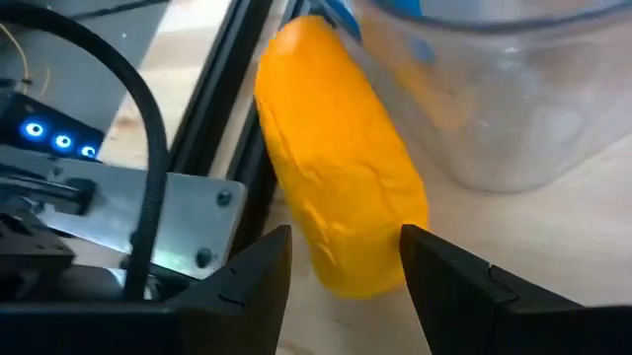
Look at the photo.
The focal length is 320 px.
Measured only along the gripper's pointing direction, how far away from the fingertips is the yellow fruit at (350, 181)? (in cm) -> 1 cm
In the hand cam, gripper up or down to aim squarely at the yellow fruit at (350, 181)? -> Up
